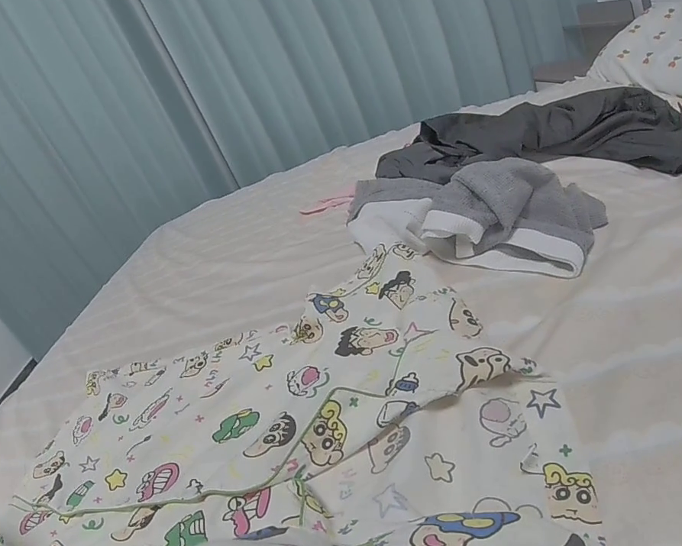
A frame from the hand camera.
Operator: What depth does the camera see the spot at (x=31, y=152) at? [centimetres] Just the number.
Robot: 151.4
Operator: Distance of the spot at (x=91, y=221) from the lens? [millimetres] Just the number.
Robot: 1698
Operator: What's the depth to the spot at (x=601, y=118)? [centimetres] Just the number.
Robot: 60.1
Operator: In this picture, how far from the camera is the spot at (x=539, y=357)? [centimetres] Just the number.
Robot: 30.7
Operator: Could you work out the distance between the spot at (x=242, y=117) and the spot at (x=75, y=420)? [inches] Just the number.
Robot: 54.1
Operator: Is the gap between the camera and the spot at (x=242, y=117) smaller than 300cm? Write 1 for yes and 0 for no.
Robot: 1
